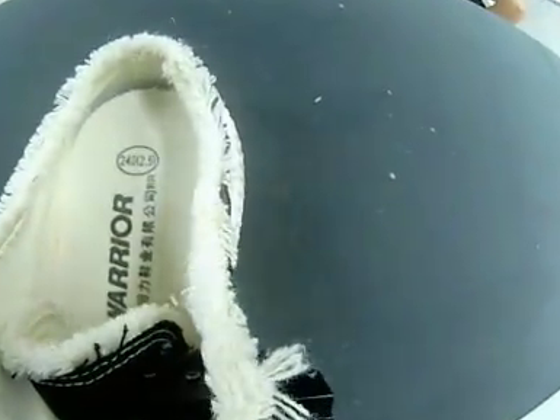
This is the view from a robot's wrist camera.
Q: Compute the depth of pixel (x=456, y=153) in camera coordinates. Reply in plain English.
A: Along the camera's viewing axis, pixel (x=456, y=153) is 16.2 centimeters out.
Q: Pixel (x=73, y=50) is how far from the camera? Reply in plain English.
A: Pixel (x=73, y=50) lies at roughly 13.1 centimeters from the camera.
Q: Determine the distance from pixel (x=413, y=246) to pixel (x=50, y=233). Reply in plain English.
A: Going straight from pixel (x=413, y=246) to pixel (x=50, y=233) covers 16.3 centimeters.
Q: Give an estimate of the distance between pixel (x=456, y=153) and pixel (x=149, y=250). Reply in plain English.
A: The 3D distance between pixel (x=456, y=153) and pixel (x=149, y=250) comes to 17.2 centimeters.
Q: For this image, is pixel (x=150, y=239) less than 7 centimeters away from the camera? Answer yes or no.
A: no
